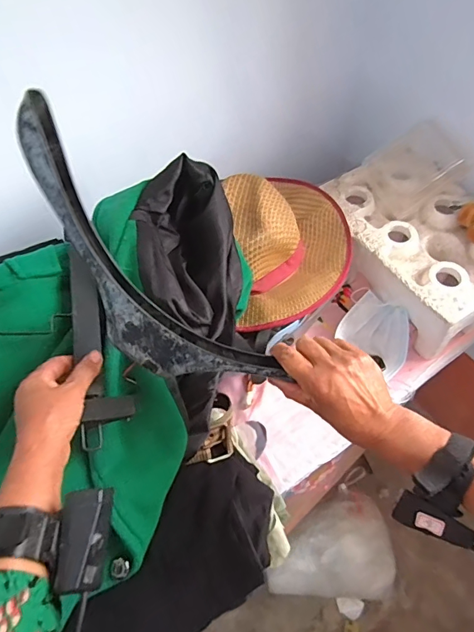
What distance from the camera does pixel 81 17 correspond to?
2.879ft

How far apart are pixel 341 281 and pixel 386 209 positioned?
7.59 inches

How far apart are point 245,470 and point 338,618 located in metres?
0.84

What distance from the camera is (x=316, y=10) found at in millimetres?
842

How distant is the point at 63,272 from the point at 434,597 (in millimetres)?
1266

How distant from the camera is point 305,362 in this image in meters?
0.44

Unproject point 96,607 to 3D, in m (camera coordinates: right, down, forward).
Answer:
(-0.157, 0.328, 0.514)

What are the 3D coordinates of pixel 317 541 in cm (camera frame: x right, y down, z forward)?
(19.1, 53.4, 103.8)

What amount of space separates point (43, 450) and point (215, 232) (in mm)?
327

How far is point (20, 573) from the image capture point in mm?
327

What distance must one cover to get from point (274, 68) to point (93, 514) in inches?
36.69

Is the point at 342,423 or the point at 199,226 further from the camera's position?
the point at 199,226

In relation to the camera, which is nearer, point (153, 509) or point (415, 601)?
point (153, 509)

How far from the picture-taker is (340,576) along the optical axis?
1039mm

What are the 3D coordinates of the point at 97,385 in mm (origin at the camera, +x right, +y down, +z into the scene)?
(-152, 76, 494)

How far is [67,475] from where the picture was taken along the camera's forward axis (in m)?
0.50

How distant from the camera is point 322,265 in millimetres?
706

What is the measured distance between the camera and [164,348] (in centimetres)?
44.6

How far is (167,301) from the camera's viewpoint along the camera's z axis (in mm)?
511

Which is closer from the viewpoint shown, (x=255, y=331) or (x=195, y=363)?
(x=195, y=363)

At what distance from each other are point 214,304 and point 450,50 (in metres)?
0.64

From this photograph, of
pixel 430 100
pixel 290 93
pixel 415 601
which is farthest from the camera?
pixel 415 601

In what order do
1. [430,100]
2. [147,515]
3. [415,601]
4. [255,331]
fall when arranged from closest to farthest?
[147,515]
[255,331]
[430,100]
[415,601]
